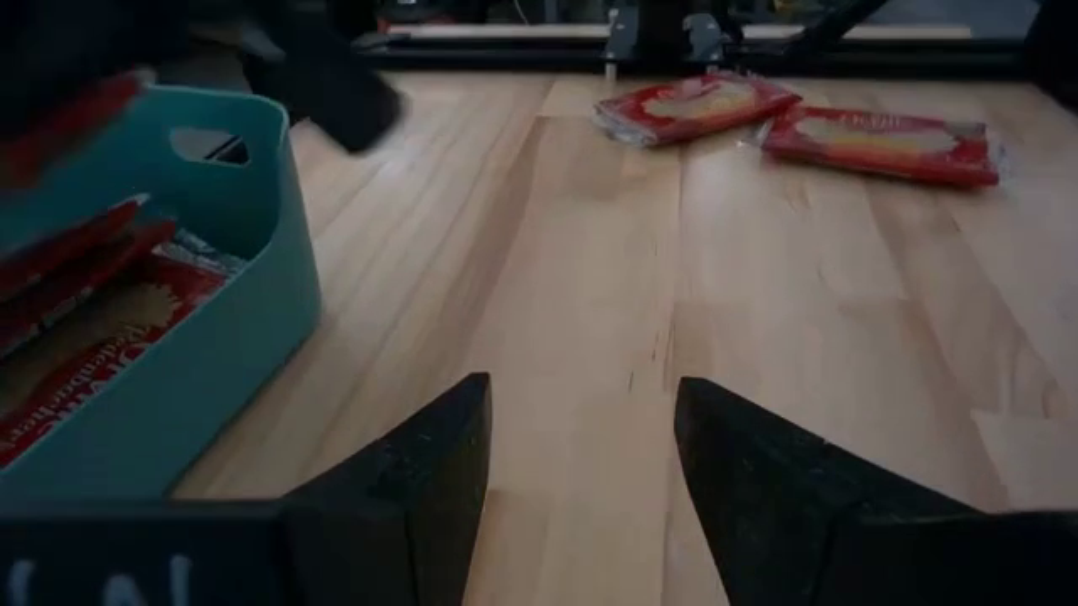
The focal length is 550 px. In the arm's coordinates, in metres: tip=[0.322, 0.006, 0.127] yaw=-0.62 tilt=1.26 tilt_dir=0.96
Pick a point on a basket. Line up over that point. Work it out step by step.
Basket: at (221, 320)
Spot straight below the gripper: below the picture
Gap right in the picture ~ -0.153 m
Gap up in the picture ~ 0.108 m
Picture right, in the arm's axes = (cos(yaw), sin(yaw)) = (cos(-0.62), sin(-0.62)) = (0.814, -0.581)
Picture up, in the arm's axes = (-sin(yaw), cos(yaw)) = (0.581, 0.814)
Move = gap right * picture right + gap up * picture up = -0.153 * (0.814, -0.581) + 0.108 * (0.581, 0.814) = (-0.062, 0.177) m
Goal = tip + move = (0.322, 0.006) + (-0.062, 0.177) = (0.260, 0.183) m
Length of the move = sqrt((-0.062)**2 + 0.177**2) = 0.188 m
Lined up to begin with (within 0.02 m)? 0.188 >= 0.02, so no
